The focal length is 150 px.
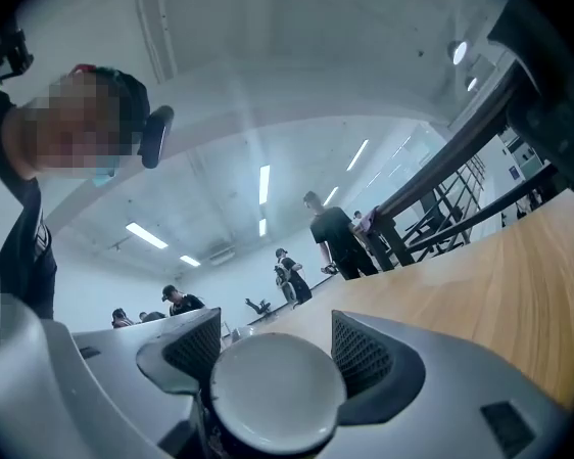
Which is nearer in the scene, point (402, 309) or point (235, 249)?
point (402, 309)

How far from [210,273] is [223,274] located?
0.520 m

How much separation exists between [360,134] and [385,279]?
458.9cm

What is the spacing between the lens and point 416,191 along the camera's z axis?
49.4 cm

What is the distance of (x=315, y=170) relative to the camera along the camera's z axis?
438.1 centimetres

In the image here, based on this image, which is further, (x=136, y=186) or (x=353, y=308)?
(x=136, y=186)

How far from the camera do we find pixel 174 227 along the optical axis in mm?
3326

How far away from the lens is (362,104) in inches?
61.02

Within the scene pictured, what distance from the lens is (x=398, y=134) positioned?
134.31 inches

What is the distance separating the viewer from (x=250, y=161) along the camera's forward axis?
3.096m

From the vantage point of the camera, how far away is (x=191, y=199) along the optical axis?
302.7 centimetres

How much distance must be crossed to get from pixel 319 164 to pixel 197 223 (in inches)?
147.95

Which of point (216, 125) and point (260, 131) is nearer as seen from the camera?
point (216, 125)

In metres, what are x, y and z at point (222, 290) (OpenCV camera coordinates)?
(-2.384, 2.264, 5.132)

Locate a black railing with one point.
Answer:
(471,173)

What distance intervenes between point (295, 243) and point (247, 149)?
385.3 cm

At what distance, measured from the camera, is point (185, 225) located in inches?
137.78

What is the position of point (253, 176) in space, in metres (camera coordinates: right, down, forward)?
(-0.771, -1.260, 3.488)
